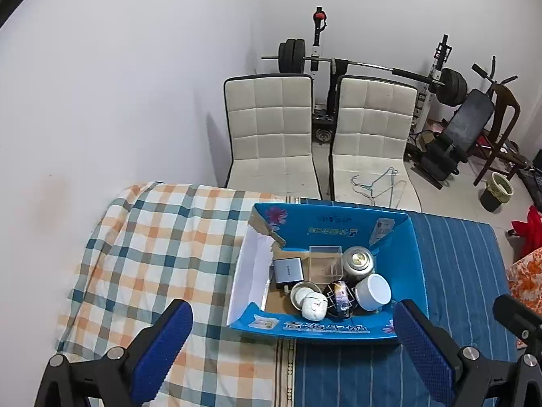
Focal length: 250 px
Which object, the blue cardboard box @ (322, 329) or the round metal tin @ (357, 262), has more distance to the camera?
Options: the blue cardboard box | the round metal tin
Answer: the round metal tin
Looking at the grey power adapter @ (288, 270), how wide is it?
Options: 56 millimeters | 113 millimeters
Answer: 56 millimeters
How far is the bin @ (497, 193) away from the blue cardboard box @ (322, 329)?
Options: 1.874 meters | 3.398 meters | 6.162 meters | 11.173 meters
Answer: 1.874 meters
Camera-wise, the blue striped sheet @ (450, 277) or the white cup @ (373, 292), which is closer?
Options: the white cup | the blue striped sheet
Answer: the white cup
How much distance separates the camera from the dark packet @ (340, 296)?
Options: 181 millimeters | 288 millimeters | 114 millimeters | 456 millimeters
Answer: 456 millimeters
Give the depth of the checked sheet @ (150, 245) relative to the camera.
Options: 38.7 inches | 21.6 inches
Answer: 21.6 inches
